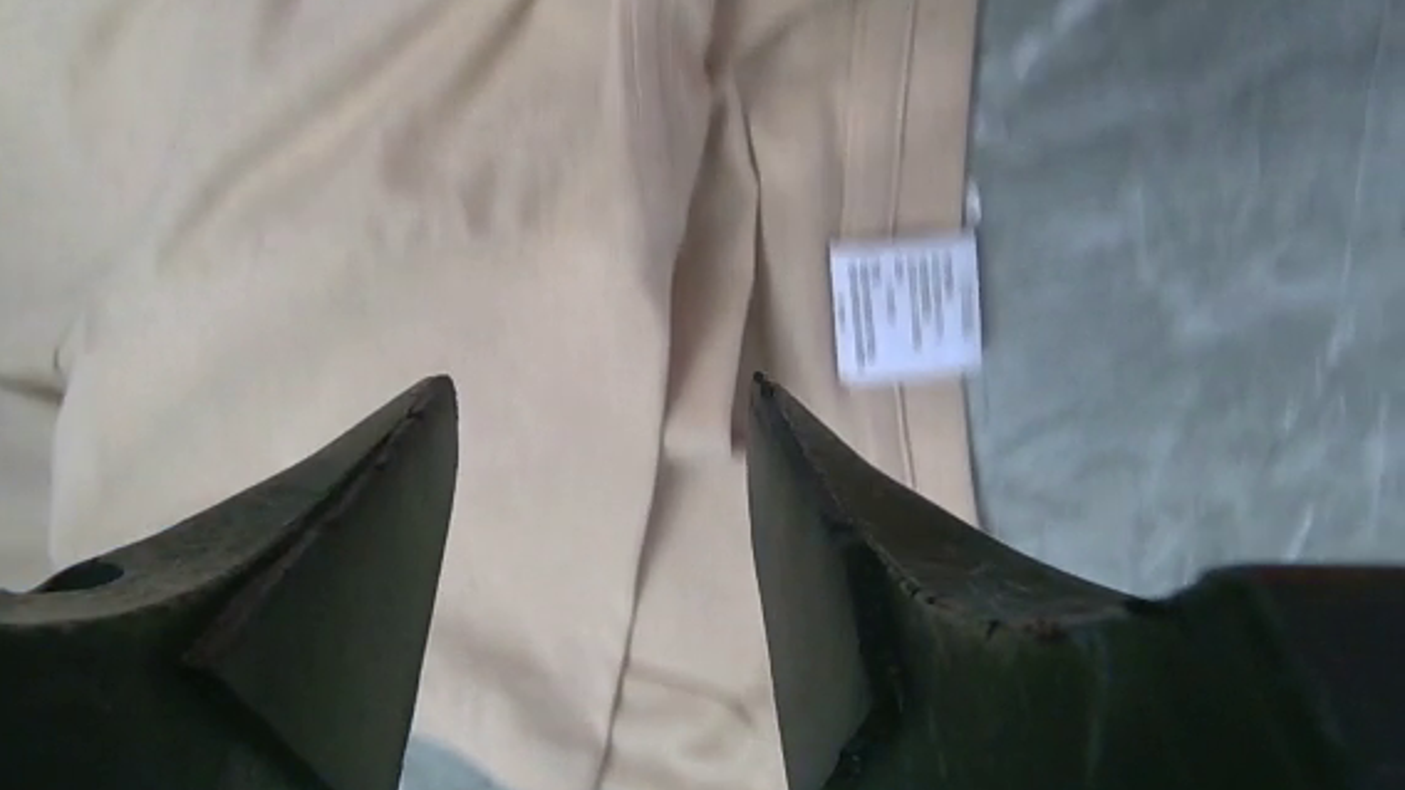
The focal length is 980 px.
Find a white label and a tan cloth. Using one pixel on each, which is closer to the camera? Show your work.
White label: at (905, 298), depth: about 21.3 cm
Tan cloth: at (162, 211), depth: about 26.1 cm
Depths: 21.3 < 26.1
Answer: white label
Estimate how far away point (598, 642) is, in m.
0.281
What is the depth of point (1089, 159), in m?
0.193
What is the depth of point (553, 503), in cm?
26.5
